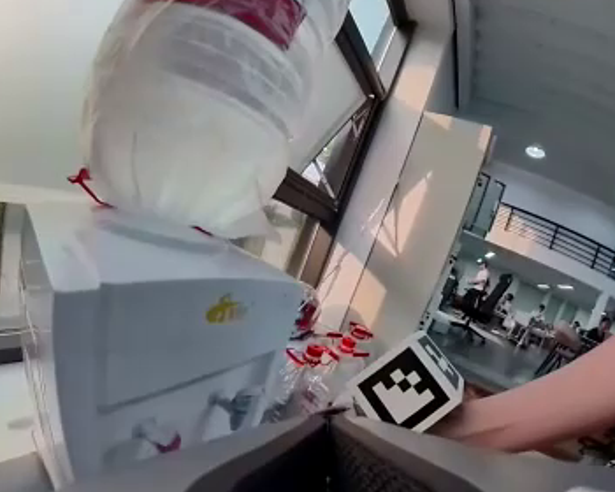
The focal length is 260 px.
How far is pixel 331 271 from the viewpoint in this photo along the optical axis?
158.9 centimetres

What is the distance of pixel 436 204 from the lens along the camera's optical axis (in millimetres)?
1378

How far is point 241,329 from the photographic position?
267 millimetres

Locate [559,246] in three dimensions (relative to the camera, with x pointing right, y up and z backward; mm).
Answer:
(5548, 212, -4540)

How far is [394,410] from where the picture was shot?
0.547 feet

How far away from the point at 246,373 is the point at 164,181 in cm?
27.3

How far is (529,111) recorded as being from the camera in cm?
205.0

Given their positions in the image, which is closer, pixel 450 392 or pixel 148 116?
pixel 450 392

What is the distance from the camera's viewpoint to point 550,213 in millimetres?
4388

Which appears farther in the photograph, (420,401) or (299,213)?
(299,213)

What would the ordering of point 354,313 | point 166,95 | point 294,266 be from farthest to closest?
1. point 294,266
2. point 354,313
3. point 166,95

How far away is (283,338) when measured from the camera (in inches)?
14.02

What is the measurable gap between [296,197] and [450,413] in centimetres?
115.0

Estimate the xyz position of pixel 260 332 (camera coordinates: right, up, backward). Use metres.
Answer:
(-0.056, -0.101, -0.300)

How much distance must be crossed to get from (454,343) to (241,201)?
3.40 meters

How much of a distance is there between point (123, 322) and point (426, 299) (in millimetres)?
1422

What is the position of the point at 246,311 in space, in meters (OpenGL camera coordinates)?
(-0.064, -0.067, -0.267)

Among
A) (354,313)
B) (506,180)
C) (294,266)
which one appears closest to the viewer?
(354,313)

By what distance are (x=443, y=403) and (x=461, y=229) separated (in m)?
1.41

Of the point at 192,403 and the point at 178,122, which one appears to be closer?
the point at 178,122

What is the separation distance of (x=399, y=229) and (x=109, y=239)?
56.20 inches

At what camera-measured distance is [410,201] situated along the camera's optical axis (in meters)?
1.45

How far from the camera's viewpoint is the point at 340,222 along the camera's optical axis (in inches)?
63.05
